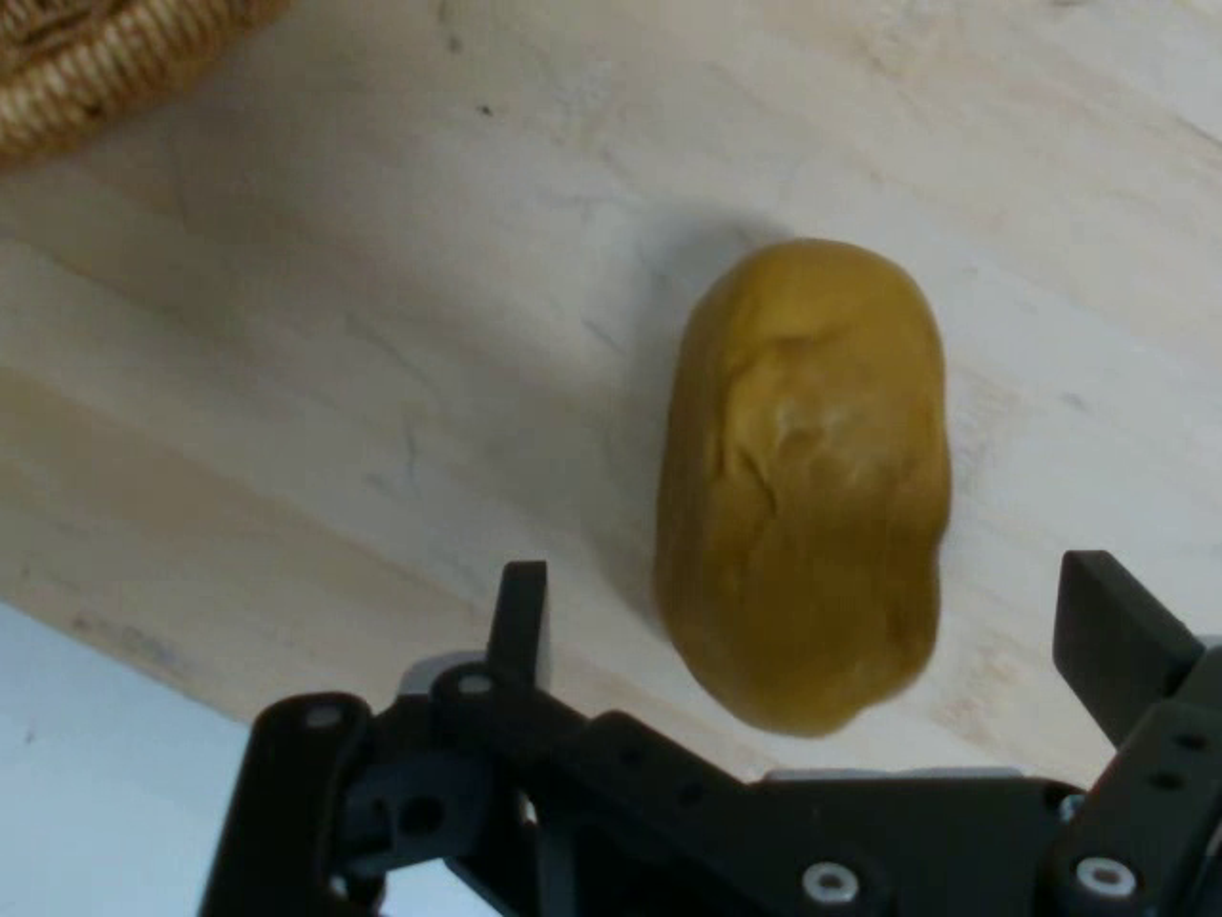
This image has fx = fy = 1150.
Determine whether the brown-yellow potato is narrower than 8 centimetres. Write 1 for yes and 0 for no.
1

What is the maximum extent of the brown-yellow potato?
Somewhere around 9.0 centimetres.

